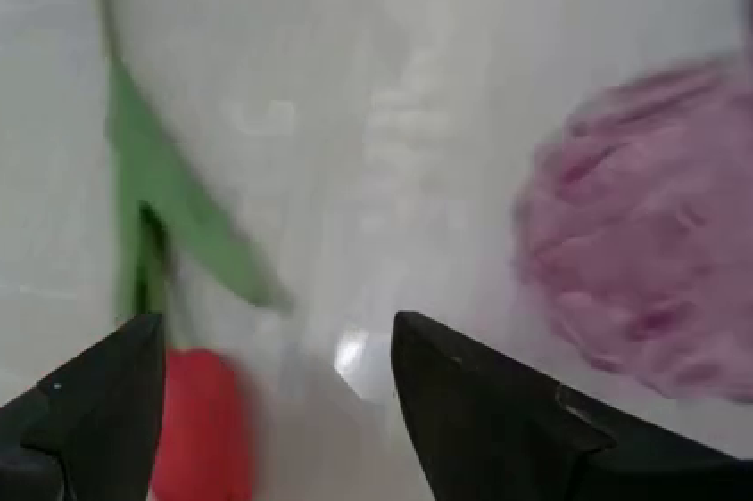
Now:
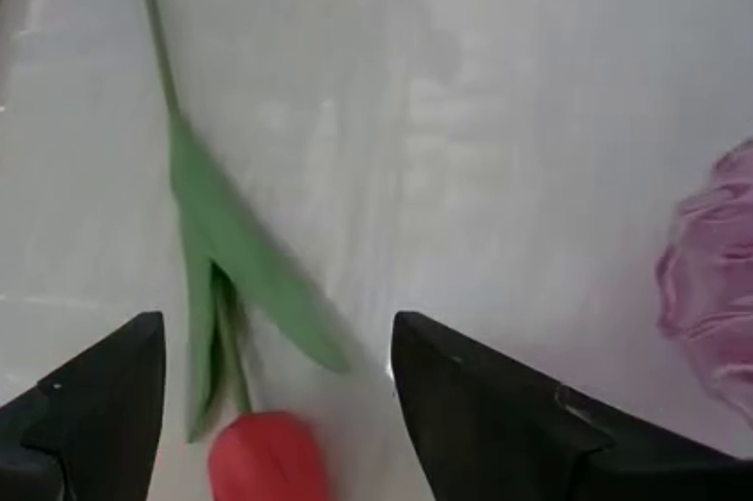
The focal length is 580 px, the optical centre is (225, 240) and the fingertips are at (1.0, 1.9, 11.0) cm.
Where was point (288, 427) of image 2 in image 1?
[211, 363]
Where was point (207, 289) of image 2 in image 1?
[137, 232]
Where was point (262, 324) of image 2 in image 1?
[190, 266]
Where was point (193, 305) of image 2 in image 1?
[121, 251]
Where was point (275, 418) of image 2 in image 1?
[199, 355]
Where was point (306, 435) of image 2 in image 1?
[227, 371]
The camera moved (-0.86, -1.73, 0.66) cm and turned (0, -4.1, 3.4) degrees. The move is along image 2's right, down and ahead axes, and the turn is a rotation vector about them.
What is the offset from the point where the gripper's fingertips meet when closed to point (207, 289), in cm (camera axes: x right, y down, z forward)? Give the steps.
Same point in image 1: (137, 232)
Lens distortion: small
Without the rotation = (137, 232) rotated by (0, 4.1, -3.4) degrees = (179, 236)
Parallax in y = 236 − 289 = -53 px
Pixels from centre = 236 − 240 = -4 px
Depth = (focal length × move down − pixels from centre × move ahead) ÷ parallax = (580 × (-1.73) − (-4) × 0.66) ÷ (-53) = (-1003.4 − (-2.64)) ÷ (-53) = -1000.76 ÷ (-53) = 18.9 cm
Right of the camera = (x − centre x) × depth ÷ focal length = (207 − 225) × 18.9 ÷ 580 = -0.6 cm
Down from the camera = (y − centre y) × depth ÷ focal length = (289 − 240) × 18.9 ÷ 580 = 1.6 cm
Offset = (right, down, depth) − fingertips = (-0.6, 1.6, 18.9) − (1.0, 1.9, 11.0) = (-1.6, -0.3, 7.9) cm
Between the fingers? no
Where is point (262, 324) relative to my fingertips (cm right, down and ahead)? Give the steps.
Same point in image 1: (190, 266)
Lens distortion: small
Without the rotation = (190, 266) rotated by (0, 4.1, -3.4) degrees = (233, 267)
Parallax in y = 267 − 324 = -57 px
Pixels from centre = 267 − 240 = 27 px
Depth = (focal length × move down − pixels from centre × move ahead) ÷ parallax = (580 × (-1.73) − 27 × 0.66) ÷ (-57) = (-1003.4 − 17.82) ÷ (-57) = -1021.22 ÷ (-57) = 17.9 cm
Right of the camera = (x − centre x) × depth ÷ focal length = (262 − 225) × 17.9 ÷ 580 = 1.1 cm
Down from the camera = (y − centre y) × depth ÷ focal length = (324 − 240) × 17.9 ÷ 580 = 2.6 cm
Offset = (right, down, depth) − fingertips = (1.1, 2.6, 17.9) − (1.0, 1.9, 11.0) = (0.1, 0.7, 6.9) cm
Between the fingers? no
